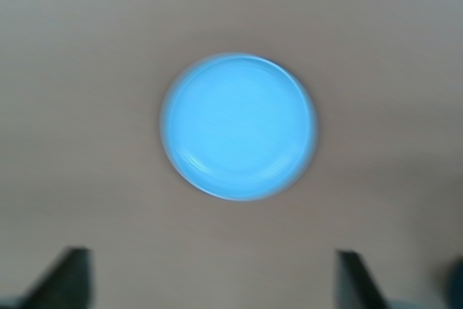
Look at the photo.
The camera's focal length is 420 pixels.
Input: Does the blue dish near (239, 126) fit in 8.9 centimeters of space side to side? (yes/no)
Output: no
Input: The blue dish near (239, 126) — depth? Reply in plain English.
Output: That's 57.3 centimeters.
